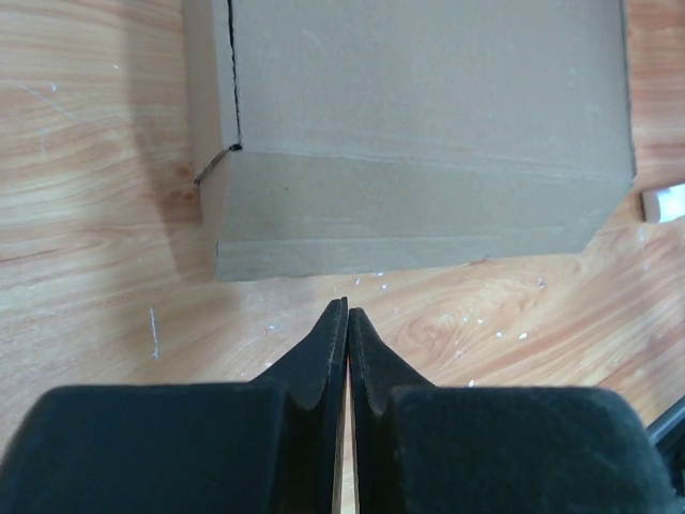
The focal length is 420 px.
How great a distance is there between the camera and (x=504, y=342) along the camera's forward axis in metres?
0.292

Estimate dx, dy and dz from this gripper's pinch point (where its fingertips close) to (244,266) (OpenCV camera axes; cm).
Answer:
(-4.2, -1.6, 2.2)

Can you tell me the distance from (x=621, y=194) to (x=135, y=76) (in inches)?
11.17

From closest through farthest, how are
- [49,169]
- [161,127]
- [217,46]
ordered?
[217,46] → [49,169] → [161,127]

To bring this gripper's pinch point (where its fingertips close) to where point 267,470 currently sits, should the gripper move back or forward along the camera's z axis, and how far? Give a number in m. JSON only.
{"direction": "back", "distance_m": 0.116}

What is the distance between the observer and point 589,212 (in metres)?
0.262

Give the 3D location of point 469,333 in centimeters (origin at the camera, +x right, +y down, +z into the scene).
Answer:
(7.9, 4.8, 27.5)

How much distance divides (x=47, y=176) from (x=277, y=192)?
93 mm

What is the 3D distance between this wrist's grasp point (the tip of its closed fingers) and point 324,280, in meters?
0.074

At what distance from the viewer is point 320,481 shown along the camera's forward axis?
6.3 cm

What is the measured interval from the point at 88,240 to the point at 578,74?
0.268 metres

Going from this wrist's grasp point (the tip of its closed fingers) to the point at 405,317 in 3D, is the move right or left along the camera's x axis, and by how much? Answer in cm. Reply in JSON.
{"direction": "right", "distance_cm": 3.4}

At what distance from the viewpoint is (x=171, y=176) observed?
185mm

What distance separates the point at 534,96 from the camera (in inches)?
8.55

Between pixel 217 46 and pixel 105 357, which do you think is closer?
pixel 217 46

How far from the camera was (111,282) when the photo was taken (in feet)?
0.565

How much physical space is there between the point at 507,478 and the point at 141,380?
182mm

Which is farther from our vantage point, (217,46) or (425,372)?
(425,372)

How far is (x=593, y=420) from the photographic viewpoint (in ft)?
0.106

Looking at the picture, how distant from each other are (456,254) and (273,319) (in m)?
0.103

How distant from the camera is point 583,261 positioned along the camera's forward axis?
34.3 cm

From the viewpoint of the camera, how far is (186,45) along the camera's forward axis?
0.187 meters

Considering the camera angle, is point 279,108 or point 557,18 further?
point 557,18

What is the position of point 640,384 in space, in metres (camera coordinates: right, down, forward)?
(0.273, 0.116, 0.386)

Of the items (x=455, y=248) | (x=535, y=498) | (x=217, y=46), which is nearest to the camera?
(x=535, y=498)

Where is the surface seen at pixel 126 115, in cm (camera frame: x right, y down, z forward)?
(-9.5, -6.2, 17.6)

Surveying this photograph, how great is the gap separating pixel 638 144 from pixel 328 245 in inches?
14.64
